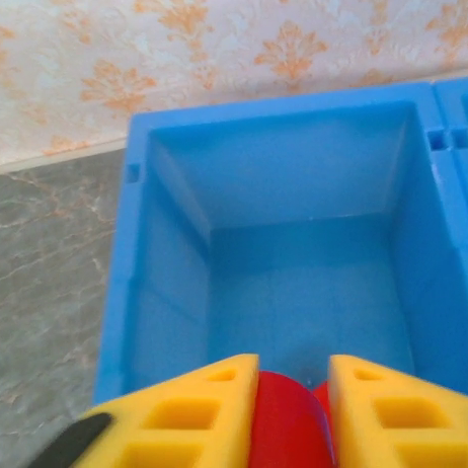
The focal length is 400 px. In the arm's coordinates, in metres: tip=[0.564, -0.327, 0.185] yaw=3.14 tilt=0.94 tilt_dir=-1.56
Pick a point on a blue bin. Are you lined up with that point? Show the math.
Blue bin: at (296, 230)
Spot straight below the gripper: (304, 411)
Gap right in the picture: about -0.004 m
Gap up in the picture: about 0.118 m
Picture right, in the arm's axes = (cos(yaw), sin(yaw)) = (cos(3.14), sin(3.14)) = (-1.000, 0.002)
Picture up, in the arm's axes = (-sin(yaw), cos(yaw)) = (-0.002, -1.000)
Move = gap right * picture right + gap up * picture up = -0.004 * (-1.000, 0.002) + 0.118 * (-0.002, -1.000) = (0.004, -0.118) m
Goal = tip + move = (0.564, -0.327) + (0.004, -0.118) = (0.568, -0.445) m
Length of the move = sqrt(0.004^2 + (-0.118)^2) = 0.118 m
Lined up (within 0.02 m)? 0.118 >= 0.02, so no
